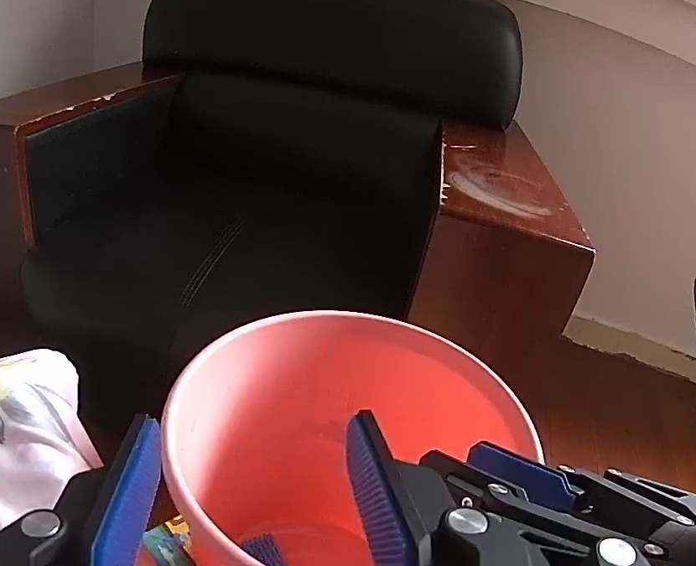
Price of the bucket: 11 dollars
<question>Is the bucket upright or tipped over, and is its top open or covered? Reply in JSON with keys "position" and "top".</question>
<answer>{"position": "upright", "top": "open"}</answer>
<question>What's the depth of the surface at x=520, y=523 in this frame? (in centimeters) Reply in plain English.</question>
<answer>From the viewpoint of this photo, the surface at x=520, y=523 is 13.8 cm away.</answer>
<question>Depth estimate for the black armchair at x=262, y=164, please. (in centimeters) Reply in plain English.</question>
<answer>Measured from the camera, the black armchair at x=262, y=164 is 97.3 cm away.</answer>
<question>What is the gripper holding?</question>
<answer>Nothing visible between its fingers</answer>
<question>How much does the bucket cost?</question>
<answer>The bucket costs 11 dollars.</answer>
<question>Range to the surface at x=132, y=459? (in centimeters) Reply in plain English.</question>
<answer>The surface at x=132, y=459 lies at roughly 9.6 cm from the camera.</answer>
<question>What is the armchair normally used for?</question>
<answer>It is normally used for sitting on.</answer>
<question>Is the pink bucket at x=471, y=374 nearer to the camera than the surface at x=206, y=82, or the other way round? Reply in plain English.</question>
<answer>From the camera's viewpoint, the closer of the surface at x=206, y=82 and the pink bucket at x=471, y=374 is the pink bucket at x=471, y=374.</answer>
